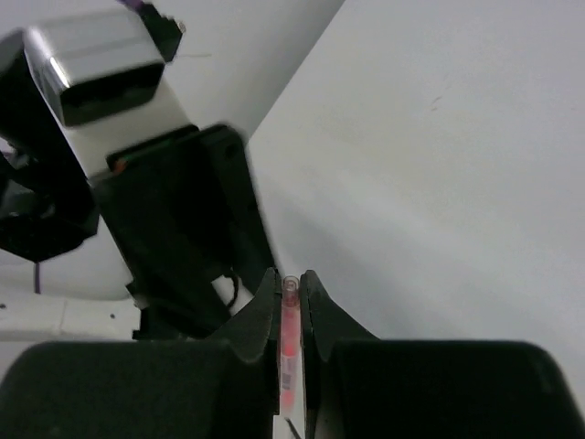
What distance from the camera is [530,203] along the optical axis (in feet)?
1.29

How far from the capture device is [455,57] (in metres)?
0.52

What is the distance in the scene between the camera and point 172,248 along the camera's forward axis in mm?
172

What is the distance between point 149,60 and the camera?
0.14 m

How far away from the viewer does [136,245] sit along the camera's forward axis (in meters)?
0.16

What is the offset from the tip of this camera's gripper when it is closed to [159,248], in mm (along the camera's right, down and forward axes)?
(-63, -10, 20)

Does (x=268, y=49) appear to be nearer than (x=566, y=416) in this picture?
No

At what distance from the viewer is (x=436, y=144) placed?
491 millimetres

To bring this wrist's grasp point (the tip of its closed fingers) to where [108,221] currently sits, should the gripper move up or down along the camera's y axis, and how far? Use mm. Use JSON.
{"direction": "up", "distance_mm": 22}

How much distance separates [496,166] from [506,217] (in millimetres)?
66

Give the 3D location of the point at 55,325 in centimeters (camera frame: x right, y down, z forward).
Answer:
(-30.1, 12.5, 43.9)

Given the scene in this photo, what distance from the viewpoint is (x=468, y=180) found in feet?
1.46

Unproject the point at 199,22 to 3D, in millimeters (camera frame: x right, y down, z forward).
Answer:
(-194, -394, 697)

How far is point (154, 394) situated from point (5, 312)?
1.669 ft

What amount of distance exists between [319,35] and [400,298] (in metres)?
0.67

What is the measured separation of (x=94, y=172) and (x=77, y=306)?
1.232 ft

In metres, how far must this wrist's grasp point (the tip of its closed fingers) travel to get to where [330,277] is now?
0.39

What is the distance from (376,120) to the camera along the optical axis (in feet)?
1.88

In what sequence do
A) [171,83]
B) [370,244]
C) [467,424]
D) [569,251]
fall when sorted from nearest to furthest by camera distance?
[467,424], [569,251], [370,244], [171,83]

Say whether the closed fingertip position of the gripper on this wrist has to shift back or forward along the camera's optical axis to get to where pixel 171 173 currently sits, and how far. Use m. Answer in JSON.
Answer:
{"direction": "forward", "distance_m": 0.030}

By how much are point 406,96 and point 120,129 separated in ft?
1.56

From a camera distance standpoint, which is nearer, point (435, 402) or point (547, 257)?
point (435, 402)

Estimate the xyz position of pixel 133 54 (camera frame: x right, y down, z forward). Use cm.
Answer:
(-6.5, -6.7, 14.0)

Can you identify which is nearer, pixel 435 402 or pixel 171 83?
pixel 435 402

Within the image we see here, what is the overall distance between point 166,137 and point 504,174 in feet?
1.27

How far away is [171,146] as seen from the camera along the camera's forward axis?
17.5 centimetres

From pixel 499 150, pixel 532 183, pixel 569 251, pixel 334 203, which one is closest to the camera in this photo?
pixel 569 251
